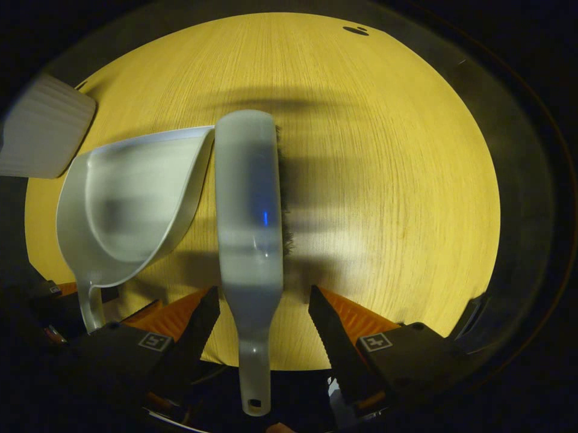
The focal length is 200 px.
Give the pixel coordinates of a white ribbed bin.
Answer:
[38, 129]

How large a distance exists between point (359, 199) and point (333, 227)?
0.032 metres

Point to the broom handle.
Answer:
(255, 361)

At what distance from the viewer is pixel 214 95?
140mm

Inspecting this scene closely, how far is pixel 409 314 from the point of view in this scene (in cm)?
14.8

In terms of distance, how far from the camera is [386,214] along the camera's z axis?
0.472 feet

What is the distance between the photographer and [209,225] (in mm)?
143

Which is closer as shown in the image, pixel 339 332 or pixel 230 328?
pixel 339 332

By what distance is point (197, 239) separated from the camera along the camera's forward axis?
5.65 inches

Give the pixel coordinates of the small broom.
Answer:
(248,210)

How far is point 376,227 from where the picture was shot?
14.4 cm

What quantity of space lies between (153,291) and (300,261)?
15.0 cm

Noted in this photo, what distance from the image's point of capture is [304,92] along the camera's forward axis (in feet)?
0.463

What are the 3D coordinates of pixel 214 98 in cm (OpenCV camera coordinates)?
(-6.5, -12.8, 14.0)

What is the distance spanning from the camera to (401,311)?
0.147 metres

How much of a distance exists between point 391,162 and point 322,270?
118 millimetres

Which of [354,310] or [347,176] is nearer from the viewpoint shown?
[354,310]

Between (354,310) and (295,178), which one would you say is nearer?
(354,310)

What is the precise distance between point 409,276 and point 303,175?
5.54 inches

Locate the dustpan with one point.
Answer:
(135, 198)

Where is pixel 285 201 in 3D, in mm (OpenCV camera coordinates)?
(-3, -12, 142)
